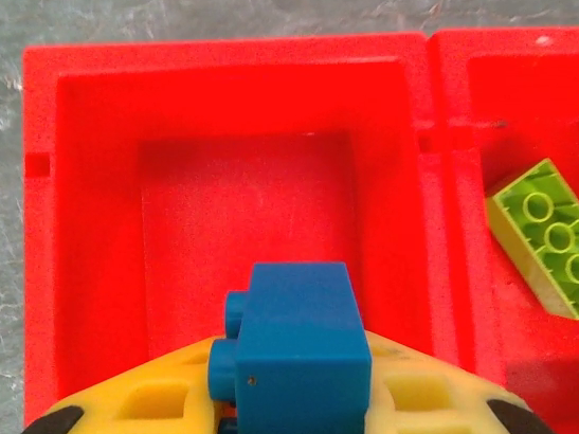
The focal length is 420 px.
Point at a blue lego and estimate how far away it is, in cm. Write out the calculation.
Location: (292, 359)
Endpoints: (210, 358), (371, 358)
Size in the image = 371 - 210 = 161 px
True size ≈ 2.6 cm
Distance = focal length × true size / size in the image = 420 × 2.6 / 161 = 6.8 cm
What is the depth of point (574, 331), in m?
0.198
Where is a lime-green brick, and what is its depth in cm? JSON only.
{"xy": [542, 225], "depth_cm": 18.3}
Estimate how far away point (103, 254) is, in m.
0.142
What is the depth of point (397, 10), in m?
0.211
